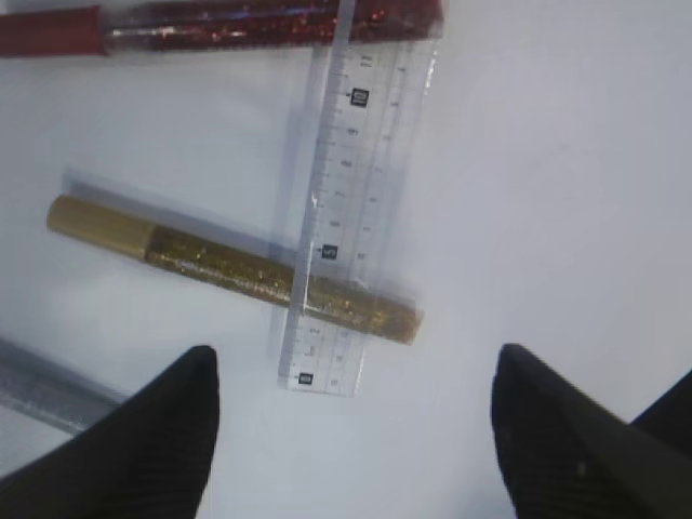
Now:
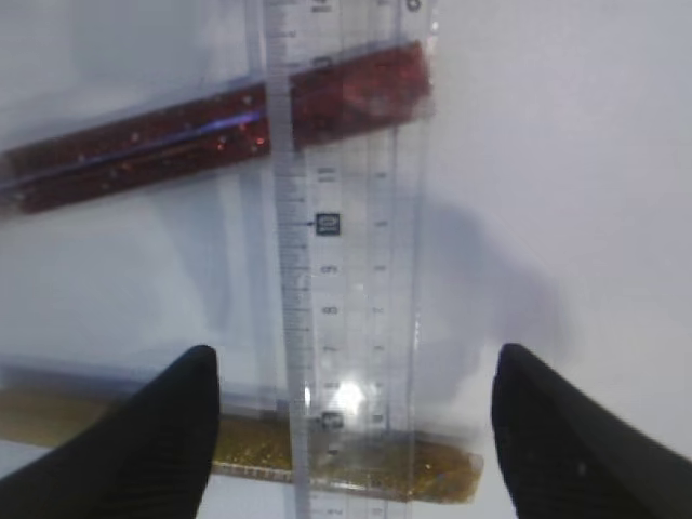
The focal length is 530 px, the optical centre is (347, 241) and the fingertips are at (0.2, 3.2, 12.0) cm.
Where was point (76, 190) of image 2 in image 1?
[194, 38]
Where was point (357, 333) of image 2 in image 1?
[360, 185]
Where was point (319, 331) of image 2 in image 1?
[335, 178]
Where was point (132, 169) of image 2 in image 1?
[237, 30]
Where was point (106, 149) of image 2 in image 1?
[223, 11]
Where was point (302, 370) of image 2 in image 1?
[317, 207]
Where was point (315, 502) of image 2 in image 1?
[302, 320]
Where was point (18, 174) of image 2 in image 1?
[155, 18]
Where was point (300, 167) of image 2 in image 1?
[350, 51]
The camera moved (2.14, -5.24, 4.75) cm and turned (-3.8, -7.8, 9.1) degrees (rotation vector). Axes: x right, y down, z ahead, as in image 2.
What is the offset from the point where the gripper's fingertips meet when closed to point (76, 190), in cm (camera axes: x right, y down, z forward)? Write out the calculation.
Same point in image 1: (194, 38)
Lens distortion: small
Without the rotation = (194, 38) rotated by (3.8, 7.8, -9.1) degrees = (234, 26)
Parallax in y = 26 − 190 = -164 px
Pixels from centre = 26 − 241 = -215 px
Depth = (focal length × move down − pixels from centre × move ahead) / parallax = (530 × (-5.24) − (-215) × 4.75) / (-164) = (-2777.2 − (-1021.25)) / (-164) = -1755.95 / (-164) = 10.7 cm
Right of the camera = (x − centre x) × depth / focal length = (76 − 347) × 10.7 / 530 = -5.5 cm
Down from the camera = (y − centre y) × depth / focal length = (190 − 241) × 10.7 / 530 = -1.0 cm
Offset = (right, down, depth) − fingertips = (-5.5, -1.0, 10.7) − (0.2, 3.2, 12.0) = (-5.7, -4.2, -1.3) cm
If I closed now, would that point be between the fingertips? no
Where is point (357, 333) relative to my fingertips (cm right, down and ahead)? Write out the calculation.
Same point in image 1: (360, 185)
Lens distortion: small
Without the rotation = (360, 185) rotated by (3.8, 7.8, -9.1) degrees = (421, 141)
Parallax in y = 141 − 333 = -192 px
Pixels from centre = 141 − 241 = -100 px
Depth = (focal length × move down − pixels from centre × move ahead) / parallax = (530 × (-5.24) − (-100) × 4.75) / (-192) = (-2777.2 − (-475)) / (-192) = -2302.2 / (-192) = 12.0 cm
Right of the camera = (x − centre x) × depth / focal length = (357 − 347) × 12.0 / 530 = 0.2 cm
Down from the camera = (y − centre y) × depth / focal length = (333 − 241) × 12.0 / 530 = 2.1 cm
Offset = (right, down, depth) − fingertips = (0.2, 2.1, 12.0) − (0.2, 3.2, 12.0) = (0.0, -1.1, 0.0) cm
If I closed now, would that point be between the fingertips? maybe
